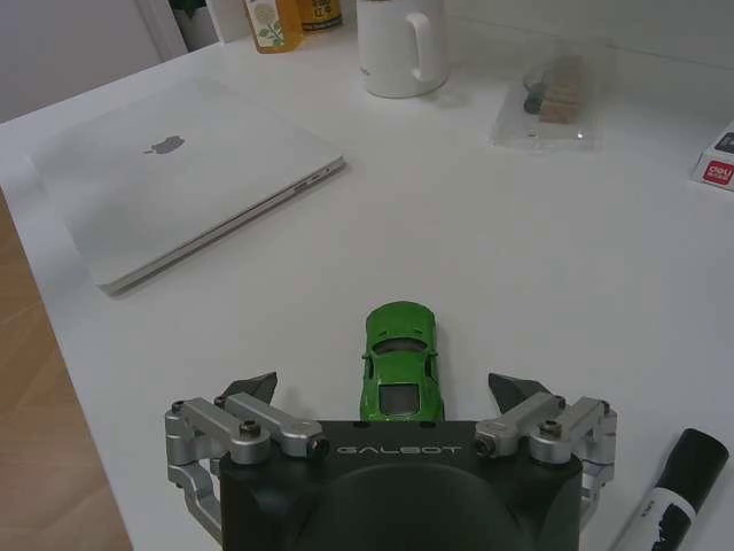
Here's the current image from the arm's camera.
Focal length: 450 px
How far is the spot at pixel x=129, y=242 from where the picture was taken?
A: 0.065 m
B: 0.316 m
C: 0.144 m
D: 0.030 m
Answer: B
What distance separates the spot at pixel x=725, y=100 from the camera?
A: 0.586 m
B: 0.344 m
Answer: B
which one closer to camera, the spot at pixel x=700, y=279 or the spot at pixel x=727, y=352?
A: the spot at pixel x=700, y=279
B: the spot at pixel x=727, y=352
Answer: B
What is the depth value of the spot at pixel x=38, y=78?
A: 1.773 m
B: 0.832 m
C: 0.391 m
Answer: A
